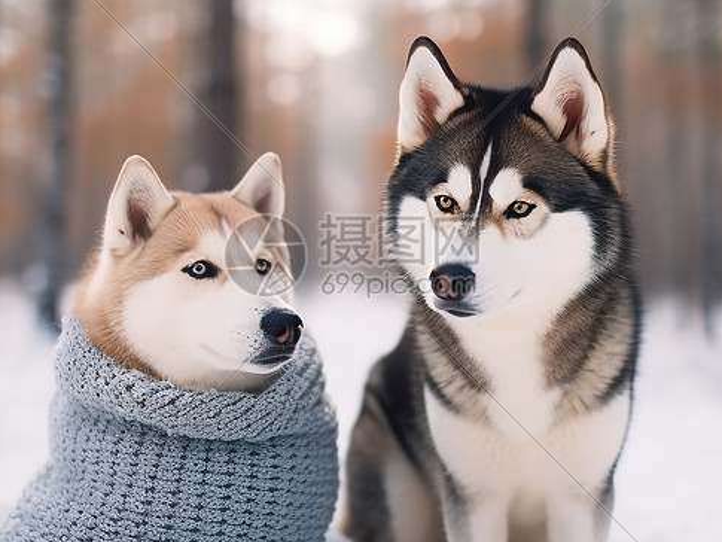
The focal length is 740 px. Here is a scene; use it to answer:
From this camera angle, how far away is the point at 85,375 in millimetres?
2051

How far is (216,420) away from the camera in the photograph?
2021mm

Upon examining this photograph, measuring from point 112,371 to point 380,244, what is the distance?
3.14 feet

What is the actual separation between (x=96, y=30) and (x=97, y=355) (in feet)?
48.2

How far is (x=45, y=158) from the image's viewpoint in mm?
9498

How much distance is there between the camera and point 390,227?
2347 millimetres

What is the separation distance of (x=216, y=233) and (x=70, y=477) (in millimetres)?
807

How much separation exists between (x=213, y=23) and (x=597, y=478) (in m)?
5.22

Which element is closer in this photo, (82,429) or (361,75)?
(82,429)

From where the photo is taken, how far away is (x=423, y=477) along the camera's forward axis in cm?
268

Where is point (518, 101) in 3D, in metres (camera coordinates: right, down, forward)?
(0.47, -0.51, 2.22)

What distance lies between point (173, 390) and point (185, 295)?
0.27 metres

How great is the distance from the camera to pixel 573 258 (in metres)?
2.11

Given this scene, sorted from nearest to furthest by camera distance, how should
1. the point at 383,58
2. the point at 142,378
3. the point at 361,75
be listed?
the point at 142,378, the point at 383,58, the point at 361,75

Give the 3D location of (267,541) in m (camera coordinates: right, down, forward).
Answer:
(-0.26, 0.76, 2.10)

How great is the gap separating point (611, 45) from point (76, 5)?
7.90m

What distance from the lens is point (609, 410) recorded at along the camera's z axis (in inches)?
87.5

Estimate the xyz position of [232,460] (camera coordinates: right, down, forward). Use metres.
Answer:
(-0.36, 0.53, 2.08)

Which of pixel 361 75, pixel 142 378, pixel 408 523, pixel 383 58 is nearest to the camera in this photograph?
pixel 142 378

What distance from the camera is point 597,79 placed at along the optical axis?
2.10 m

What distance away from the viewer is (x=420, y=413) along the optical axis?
257cm

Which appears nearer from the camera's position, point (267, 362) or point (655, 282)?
point (267, 362)

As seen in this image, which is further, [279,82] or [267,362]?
[279,82]
